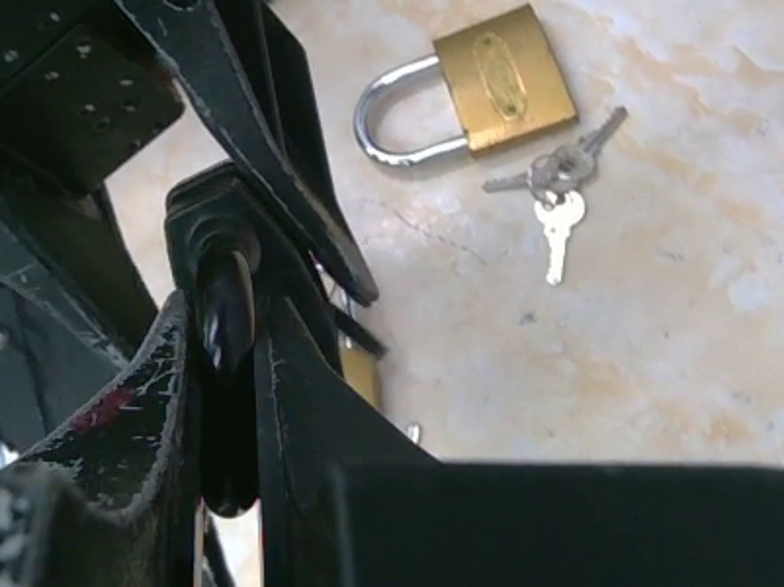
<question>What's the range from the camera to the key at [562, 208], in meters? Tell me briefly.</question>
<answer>The camera is separated from the key at [562, 208] by 0.374 meters.</answer>
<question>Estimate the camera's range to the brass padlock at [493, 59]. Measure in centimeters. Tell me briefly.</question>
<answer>In this image, the depth of the brass padlock at [493, 59] is roughly 40.1 centimeters.</answer>
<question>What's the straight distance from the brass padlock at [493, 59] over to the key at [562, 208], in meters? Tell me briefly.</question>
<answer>The brass padlock at [493, 59] and the key at [562, 208] are 0.078 meters apart.</answer>
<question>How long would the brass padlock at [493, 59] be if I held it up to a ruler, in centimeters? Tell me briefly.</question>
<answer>Taking its longest dimension, the brass padlock at [493, 59] measures about 10.0 centimeters.</answer>
